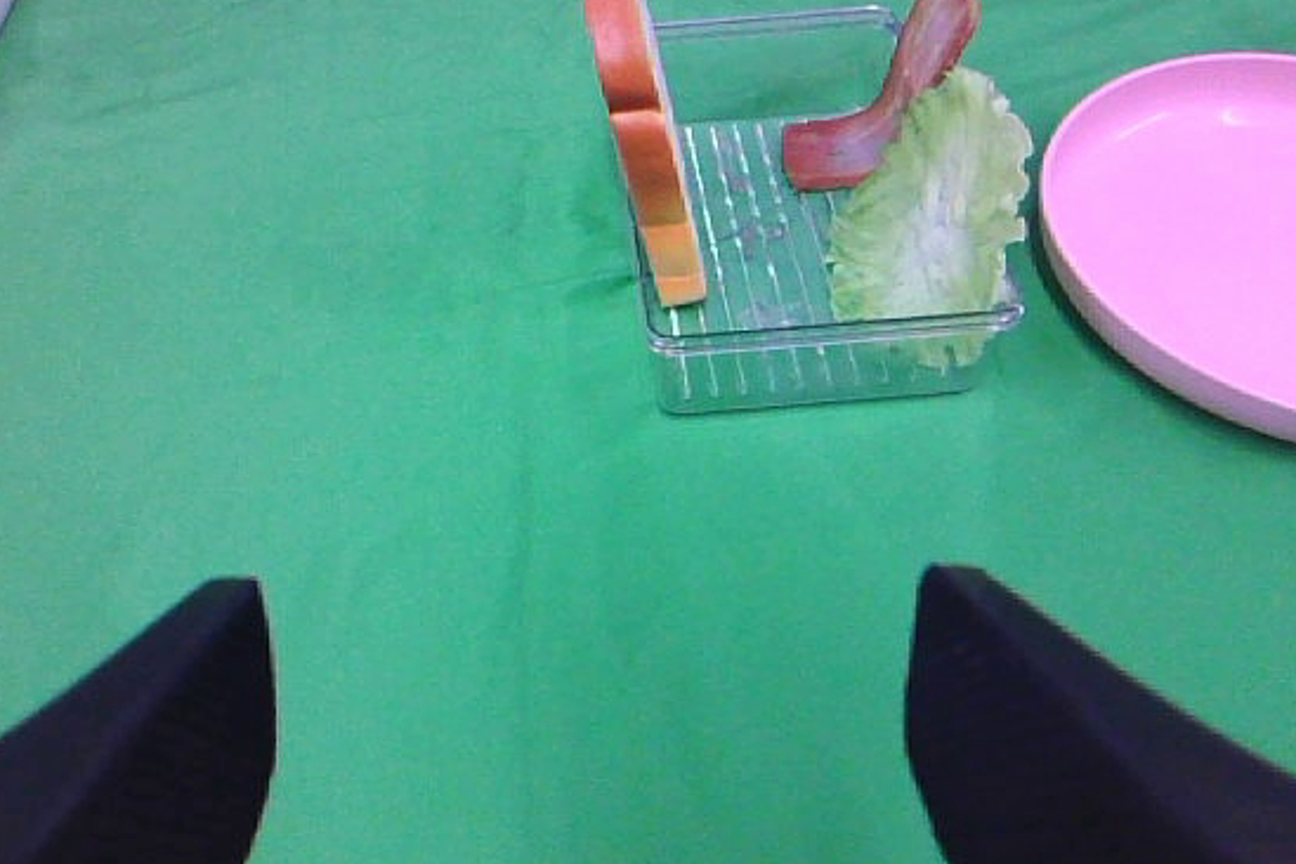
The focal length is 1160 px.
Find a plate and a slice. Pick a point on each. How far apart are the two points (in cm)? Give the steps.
Plate: at (1195, 175), depth ≈ 50.5 cm
Slice: at (619, 20), depth ≈ 35.3 cm
Gap in the image plane ≈ 25.3 cm
Depth gap = 50.5 − 35.3 = 15.2 cm
Distance = √(gap in the image plane² + depth gap²) = √(25.3² + 15.2²) = 29.5 cm
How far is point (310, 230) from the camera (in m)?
0.52
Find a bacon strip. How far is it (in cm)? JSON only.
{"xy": [829, 152], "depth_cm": 53.1}
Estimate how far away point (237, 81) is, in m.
0.59
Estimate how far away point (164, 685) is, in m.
0.09
